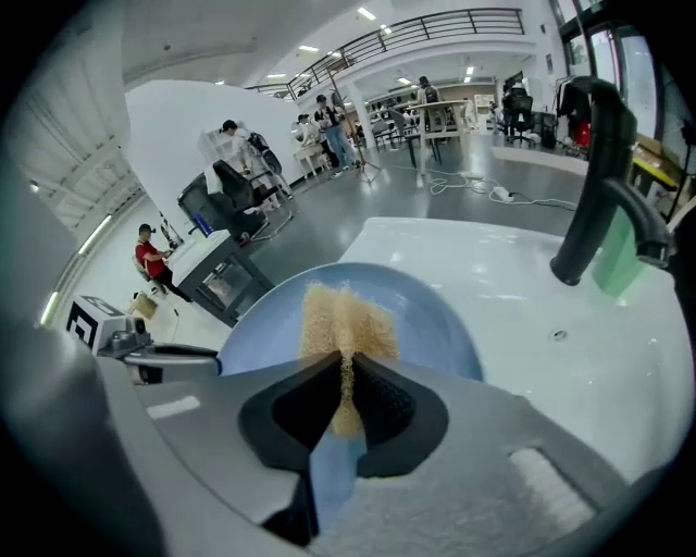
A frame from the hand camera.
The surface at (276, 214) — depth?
approx. 2.38 m

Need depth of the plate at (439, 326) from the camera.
approx. 0.11 m

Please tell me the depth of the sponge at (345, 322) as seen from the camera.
approx. 0.11 m

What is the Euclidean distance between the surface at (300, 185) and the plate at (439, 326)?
approx. 3.90 m

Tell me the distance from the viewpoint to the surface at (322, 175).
approx. 3.25 m

